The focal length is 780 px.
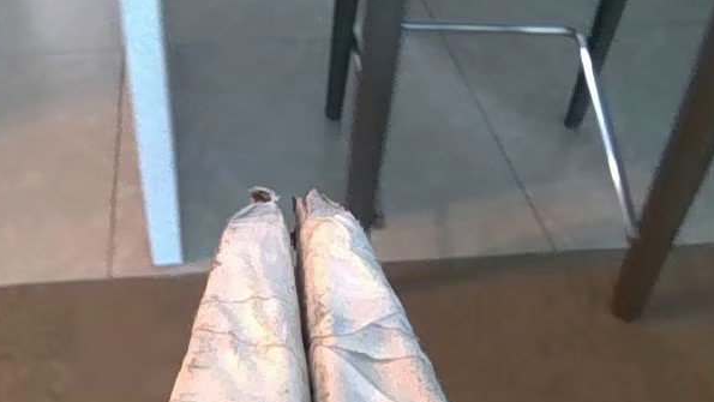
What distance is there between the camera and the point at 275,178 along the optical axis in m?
1.22

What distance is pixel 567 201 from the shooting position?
48.20 inches

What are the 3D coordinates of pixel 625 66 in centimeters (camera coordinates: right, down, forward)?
(47.3, -23.8, 153.2)

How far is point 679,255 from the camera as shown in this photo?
3.781 feet

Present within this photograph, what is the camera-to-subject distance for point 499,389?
945mm

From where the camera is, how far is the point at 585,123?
4.540 feet

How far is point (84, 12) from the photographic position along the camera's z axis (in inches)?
61.72

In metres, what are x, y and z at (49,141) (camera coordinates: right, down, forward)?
(-0.506, -0.101, 1.231)

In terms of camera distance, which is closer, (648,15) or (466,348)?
(466,348)

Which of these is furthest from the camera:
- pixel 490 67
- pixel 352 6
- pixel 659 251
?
pixel 490 67

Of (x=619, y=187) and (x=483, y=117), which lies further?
(x=483, y=117)

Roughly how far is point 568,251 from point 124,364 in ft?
2.05

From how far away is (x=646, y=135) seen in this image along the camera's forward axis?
136.9cm

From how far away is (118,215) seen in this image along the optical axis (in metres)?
1.11

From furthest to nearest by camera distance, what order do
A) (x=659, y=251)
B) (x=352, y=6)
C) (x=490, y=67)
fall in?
(x=490, y=67) → (x=352, y=6) → (x=659, y=251)

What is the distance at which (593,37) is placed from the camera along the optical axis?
49.96 inches

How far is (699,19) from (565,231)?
0.74 metres

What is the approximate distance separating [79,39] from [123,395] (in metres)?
0.86

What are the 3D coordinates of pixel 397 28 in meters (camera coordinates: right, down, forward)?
(0.035, -0.166, 0.787)

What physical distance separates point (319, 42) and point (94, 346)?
818 millimetres

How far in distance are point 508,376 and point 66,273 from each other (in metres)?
0.59

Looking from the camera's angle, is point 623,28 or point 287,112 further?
point 623,28

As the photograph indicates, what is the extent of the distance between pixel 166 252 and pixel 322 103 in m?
0.47
